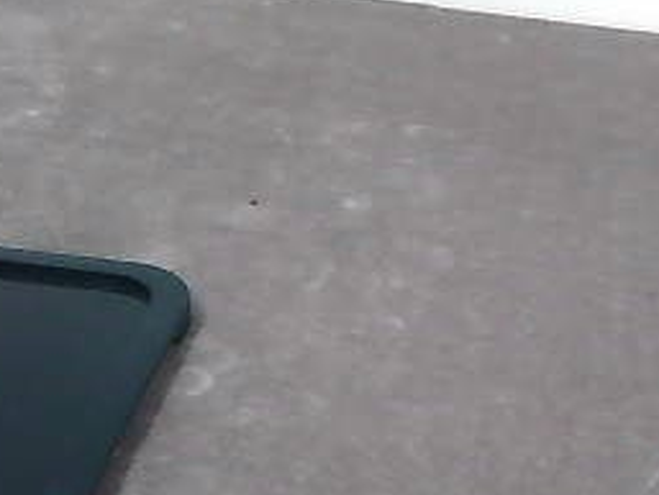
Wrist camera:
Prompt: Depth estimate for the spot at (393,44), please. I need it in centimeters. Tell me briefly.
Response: The z-distance from the camera to the spot at (393,44) is 65.1 cm.

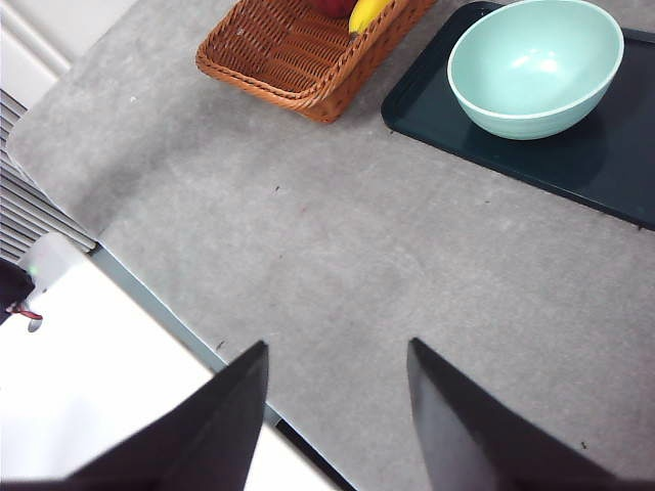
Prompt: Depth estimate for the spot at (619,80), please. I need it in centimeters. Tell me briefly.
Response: The z-distance from the camera to the spot at (619,80) is 37.4 cm.

